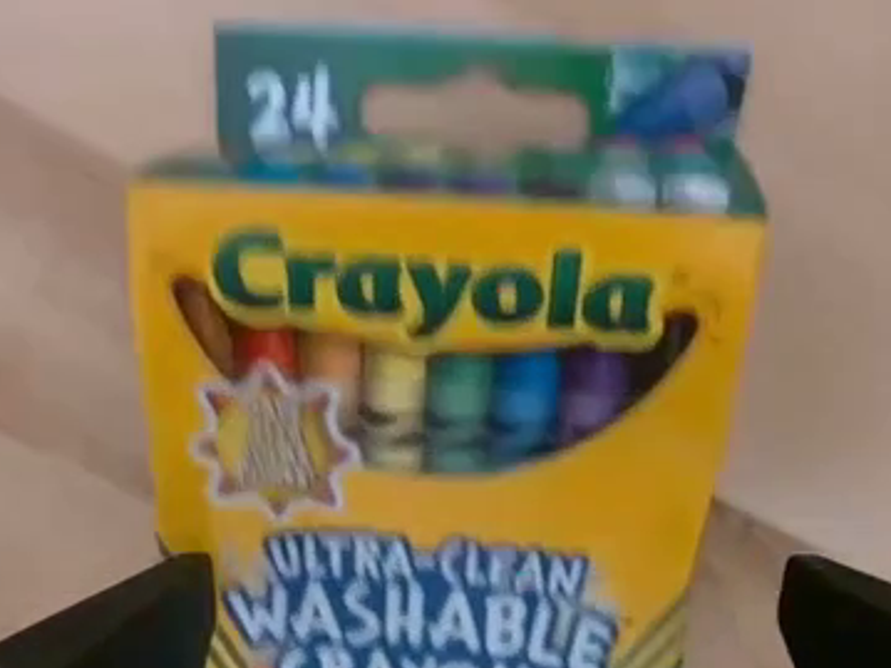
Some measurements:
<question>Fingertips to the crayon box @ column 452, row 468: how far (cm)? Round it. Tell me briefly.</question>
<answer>The crayon box @ column 452, row 468 lies roughly 2 cm from the fingertips.</answer>
